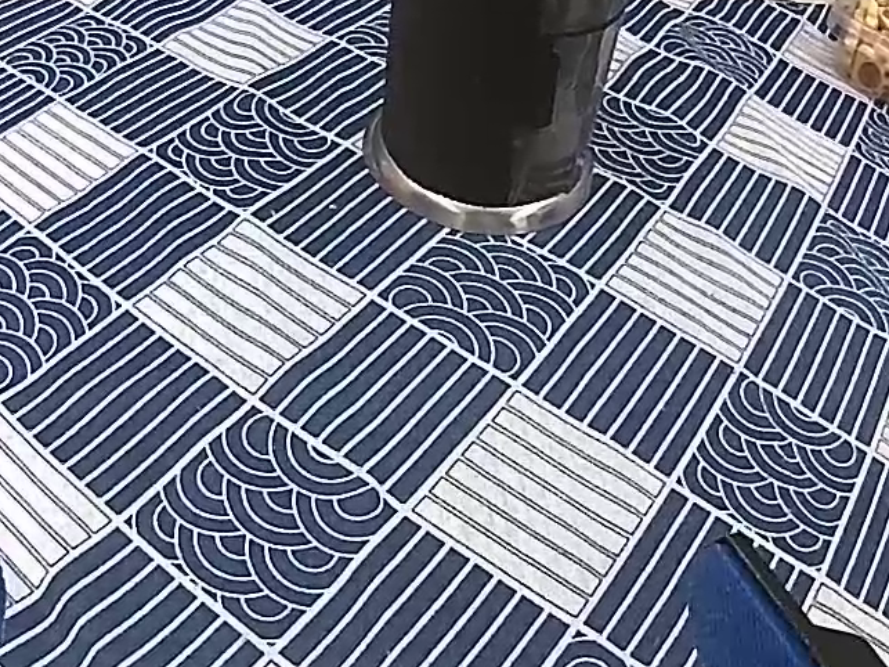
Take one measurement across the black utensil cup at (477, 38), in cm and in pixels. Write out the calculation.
Actual span ≈ 9.7 cm
Endpoints: (389, 27), (610, 55)
Apparent span = √((610 − 389)² + (55 − 27)²) = 223 px
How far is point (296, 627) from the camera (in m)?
0.277
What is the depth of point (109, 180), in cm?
41.8
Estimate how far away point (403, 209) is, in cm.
41.1
